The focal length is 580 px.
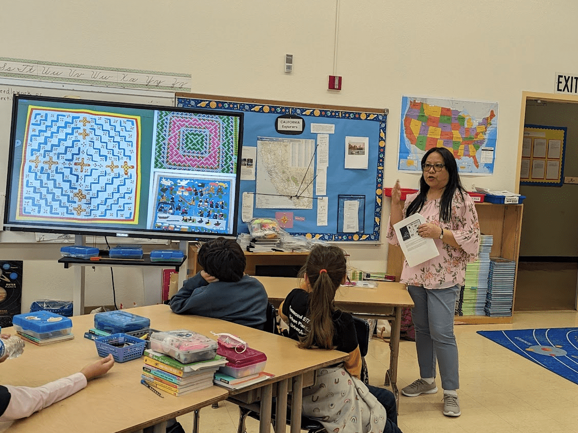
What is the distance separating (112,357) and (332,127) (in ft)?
11.6

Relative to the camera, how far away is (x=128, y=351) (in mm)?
1999

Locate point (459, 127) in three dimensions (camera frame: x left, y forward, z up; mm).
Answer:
(-1601, 5459, 838)

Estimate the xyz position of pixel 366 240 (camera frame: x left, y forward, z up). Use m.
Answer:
(-0.70, 5.25, -0.22)

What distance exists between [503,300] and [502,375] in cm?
152

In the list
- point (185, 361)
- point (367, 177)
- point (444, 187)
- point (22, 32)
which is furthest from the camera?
point (367, 177)

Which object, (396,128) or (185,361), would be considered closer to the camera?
(185,361)

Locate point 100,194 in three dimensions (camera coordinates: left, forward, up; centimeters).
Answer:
(116, 355, 13)

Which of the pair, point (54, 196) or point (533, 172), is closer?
point (54, 196)

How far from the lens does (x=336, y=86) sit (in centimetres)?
504

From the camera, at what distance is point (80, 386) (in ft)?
5.62

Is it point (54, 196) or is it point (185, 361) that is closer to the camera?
point (185, 361)

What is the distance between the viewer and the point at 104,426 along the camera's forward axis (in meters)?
1.48

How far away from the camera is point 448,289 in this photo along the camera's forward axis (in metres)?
3.24

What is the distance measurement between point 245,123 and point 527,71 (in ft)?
9.44

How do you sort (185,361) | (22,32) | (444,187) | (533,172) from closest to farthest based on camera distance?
(185,361) → (444,187) → (22,32) → (533,172)

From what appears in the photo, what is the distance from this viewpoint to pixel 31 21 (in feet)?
14.2

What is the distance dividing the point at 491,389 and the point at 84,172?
2911 millimetres

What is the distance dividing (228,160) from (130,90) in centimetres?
132

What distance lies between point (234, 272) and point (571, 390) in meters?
2.56

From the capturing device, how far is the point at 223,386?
1.81m

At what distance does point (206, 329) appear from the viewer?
91.9 inches

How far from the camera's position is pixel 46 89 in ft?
14.3
